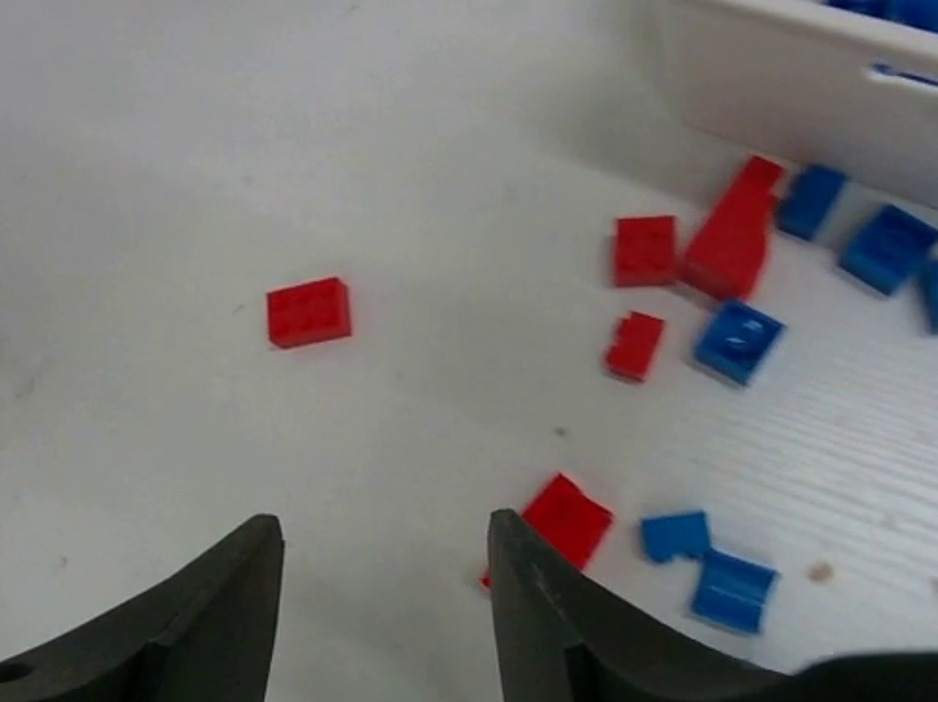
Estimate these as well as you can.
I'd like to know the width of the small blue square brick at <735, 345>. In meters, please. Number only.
0.015

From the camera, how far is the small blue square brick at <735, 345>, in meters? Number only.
0.186

